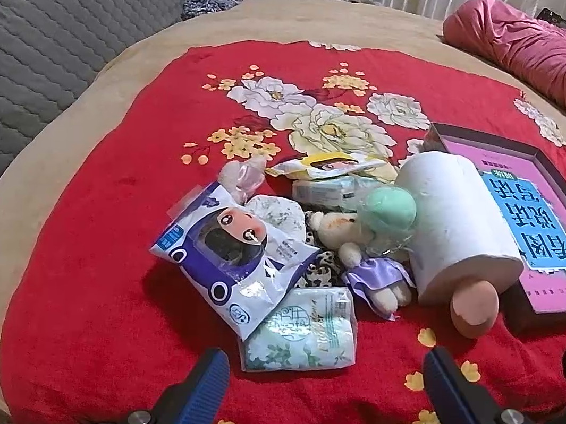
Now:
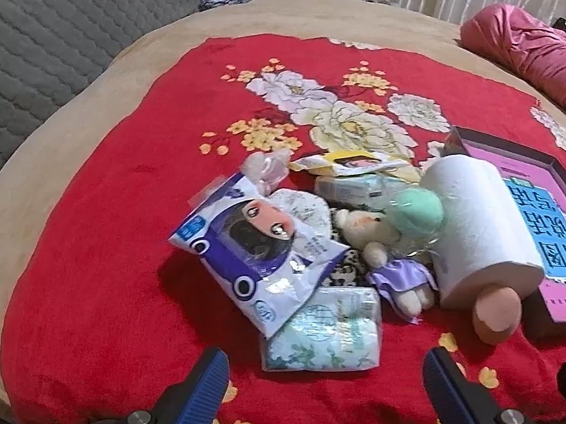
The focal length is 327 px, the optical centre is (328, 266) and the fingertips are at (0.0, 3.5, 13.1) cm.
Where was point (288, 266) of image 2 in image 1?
[261, 270]
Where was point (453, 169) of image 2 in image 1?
[425, 166]
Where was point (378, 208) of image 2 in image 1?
[352, 209]
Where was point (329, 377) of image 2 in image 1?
[306, 375]
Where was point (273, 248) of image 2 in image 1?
[246, 253]
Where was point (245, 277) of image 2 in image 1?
[220, 283]
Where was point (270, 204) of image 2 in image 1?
[243, 211]
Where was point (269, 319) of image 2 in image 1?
[243, 321]
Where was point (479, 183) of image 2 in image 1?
[452, 179]
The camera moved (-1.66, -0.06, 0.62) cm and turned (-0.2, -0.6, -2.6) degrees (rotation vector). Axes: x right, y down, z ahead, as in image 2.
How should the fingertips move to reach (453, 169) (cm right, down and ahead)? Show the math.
In image 1: (425, 166)
Lens distortion: too large to triangulate
Depth by eye ≈ 26.7 cm
Right of the camera ≈ 11.1 cm
Down from the camera ≈ -8.6 cm
Offset = (right, down, depth) - fingertips = (11.1, -8.6, 26.7) - (0.0, 3.5, 13.1) = (11.1, -12.1, 13.6) cm
Would closing now pinch that exact spot? no
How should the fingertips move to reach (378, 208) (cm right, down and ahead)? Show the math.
In image 1: (352, 209)
Lens distortion: small
Without the rotation = (352, 209) rotated by (0.2, 0.6, 2.6) degrees = (358, 209)
Parallax in x = 358 - 378 = -20 px
Pixels from centre = 358 - 328 = 30 px
Depth = (focal length × move right - pixels from centre × move ahead) / parallax = (327 × (-1.66) - 30 × 0.62) / (-20) = (-542.82 - 18.6) / (-20) = -561.42 / (-20) = 28.1 cm
Right of the camera ≈ 4.4 cm
Down from the camera ≈ -5.1 cm
Offset = (right, down, depth) - fingertips = (4.4, -5.1, 28.1) - (0.0, 3.5, 13.1) = (4.4, -8.6, 15.0) cm
Would closing now pinch that exact spot? no
